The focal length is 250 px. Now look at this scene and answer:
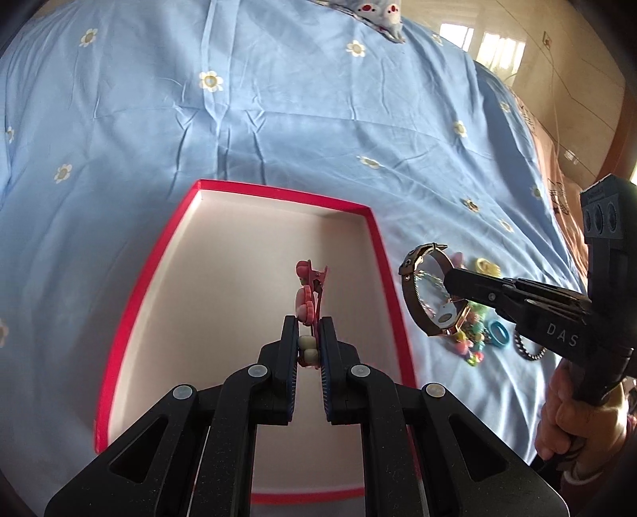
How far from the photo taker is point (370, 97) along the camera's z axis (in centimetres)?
42.6

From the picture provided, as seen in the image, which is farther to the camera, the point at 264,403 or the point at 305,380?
the point at 305,380

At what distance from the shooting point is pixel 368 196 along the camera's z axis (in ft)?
1.05

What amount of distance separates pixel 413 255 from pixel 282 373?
4.26 inches

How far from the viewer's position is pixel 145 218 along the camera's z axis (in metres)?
0.24

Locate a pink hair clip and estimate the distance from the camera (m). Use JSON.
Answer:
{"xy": [309, 286], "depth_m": 0.126}

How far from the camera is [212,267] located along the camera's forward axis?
0.21 m

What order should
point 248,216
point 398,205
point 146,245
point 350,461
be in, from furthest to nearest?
point 398,205, point 248,216, point 146,245, point 350,461

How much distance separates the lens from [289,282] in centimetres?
22.1

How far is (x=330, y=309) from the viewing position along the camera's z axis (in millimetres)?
210

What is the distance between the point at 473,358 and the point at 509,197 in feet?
1.91

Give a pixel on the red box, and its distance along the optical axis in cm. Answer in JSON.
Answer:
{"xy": [382, 255], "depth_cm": 23.9}

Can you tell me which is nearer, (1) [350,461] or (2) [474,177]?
(1) [350,461]

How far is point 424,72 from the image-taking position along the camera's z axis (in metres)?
0.42

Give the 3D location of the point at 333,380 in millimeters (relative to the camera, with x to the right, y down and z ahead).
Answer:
(9, 41, 76)

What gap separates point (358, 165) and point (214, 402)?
400 mm

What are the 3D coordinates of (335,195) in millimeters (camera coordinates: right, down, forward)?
(37, -87, 312)

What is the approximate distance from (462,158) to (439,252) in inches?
20.46

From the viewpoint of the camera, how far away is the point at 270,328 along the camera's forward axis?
189 millimetres
